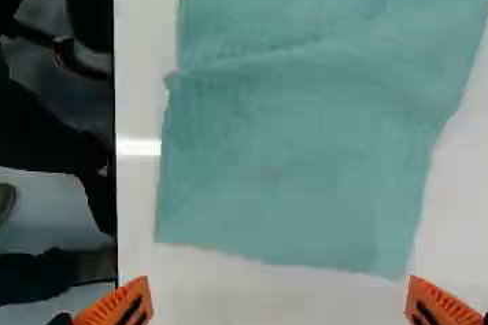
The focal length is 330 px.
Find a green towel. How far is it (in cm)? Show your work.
Pixel: (332, 14)
Opposite edges: (177, 43), (459, 99)
Apparent size = √((459 − 177)² + (99 − 43)²) = 288 px
Physical size ≈ 17.5 cm
Depth = focal length × physical size ÷ apparent size = 330 × 17.5 ÷ 288 = 20.1 cm
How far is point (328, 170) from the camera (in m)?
0.198
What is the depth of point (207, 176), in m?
0.198
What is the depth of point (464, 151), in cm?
22.1
